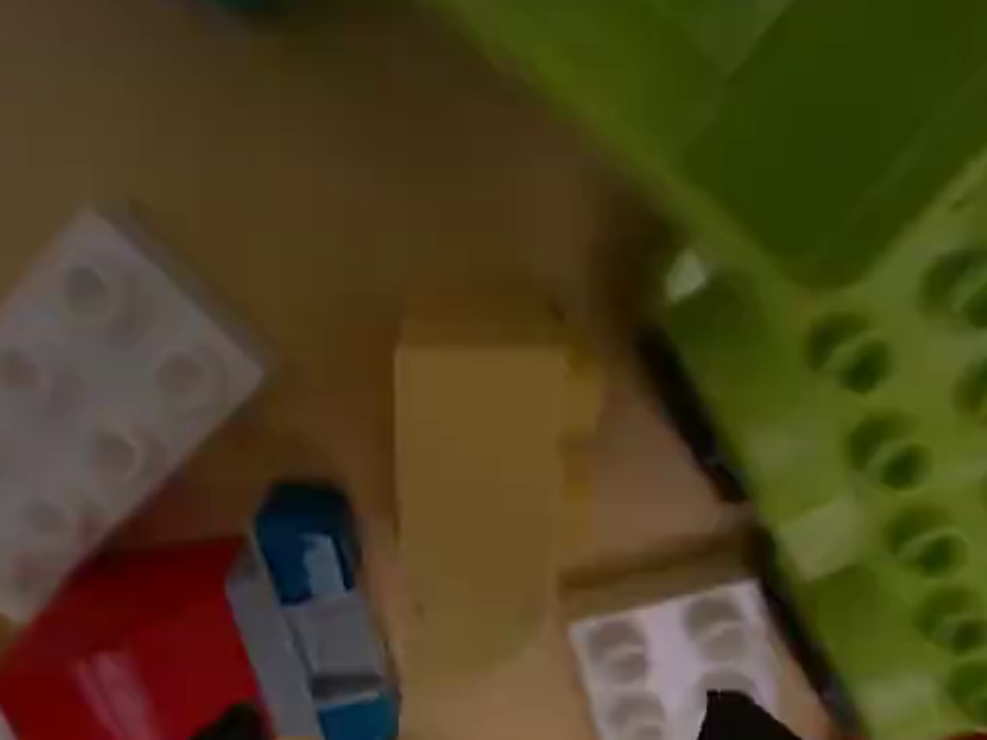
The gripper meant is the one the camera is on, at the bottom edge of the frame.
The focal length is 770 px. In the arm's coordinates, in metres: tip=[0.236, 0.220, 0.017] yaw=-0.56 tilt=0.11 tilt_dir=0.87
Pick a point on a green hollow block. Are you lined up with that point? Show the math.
Green hollow block: pixel (907, 413)
Where the gripper would land: (489, 681)
Offset right in the picture ≈ 0.053 m
Offset up in the picture ≈ 0.037 m
Picture right, in the arm's axes = (cos(yaw), sin(yaw)) = (cos(-0.56), sin(-0.56)) = (0.847, -0.531)
Picture up, in the arm's axes = (-sin(yaw), cos(yaw)) = (0.531, 0.847)
Move = offset right × picture right + offset up × picture up = 0.053 × (0.847, -0.531) + 0.037 × (0.531, 0.847) = (0.065, 0.003) m
Target = tip + move = (0.236, 0.220) + (0.065, 0.003) = (0.301, 0.223) m
Distance to move = √(0.065² + 0.003²) = 0.065 m
Lined up (within 0.02 m)? 0.065 ≥ 0.02, so no
